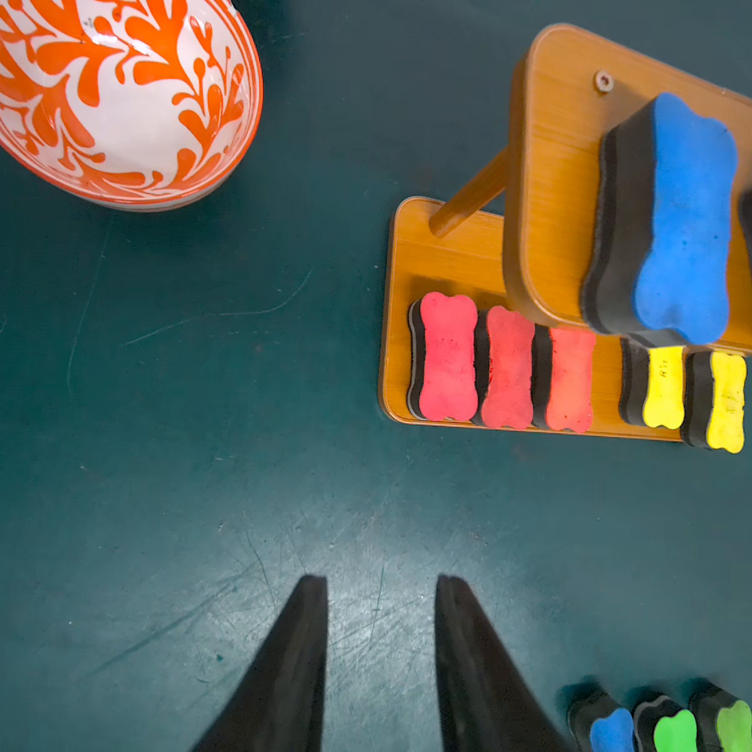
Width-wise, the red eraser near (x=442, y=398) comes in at 4 cm.
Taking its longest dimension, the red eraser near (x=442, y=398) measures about 7 cm.
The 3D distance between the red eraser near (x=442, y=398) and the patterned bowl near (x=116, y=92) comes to 23 cm.
